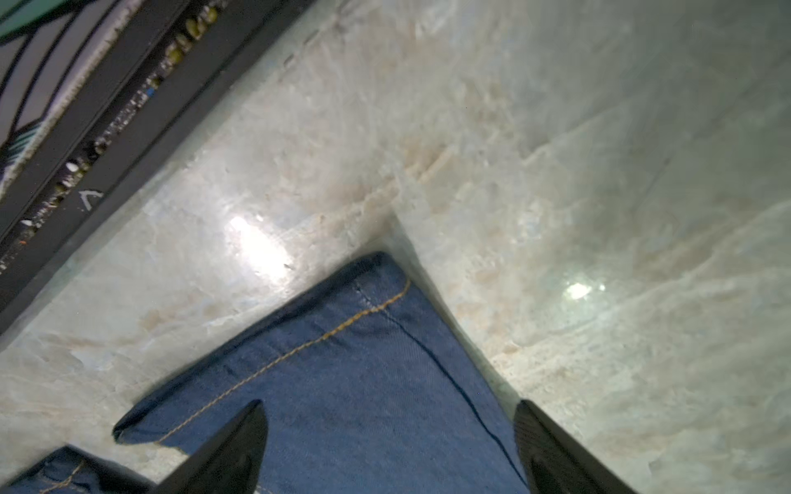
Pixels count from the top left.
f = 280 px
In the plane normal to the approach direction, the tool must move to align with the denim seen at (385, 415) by zero centimetres left and four centimetres down.
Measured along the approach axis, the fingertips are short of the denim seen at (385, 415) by three centimetres.
